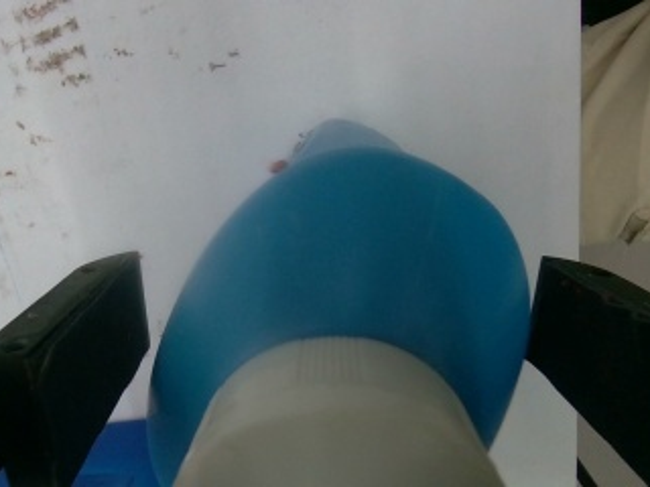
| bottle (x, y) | <356, 252> |
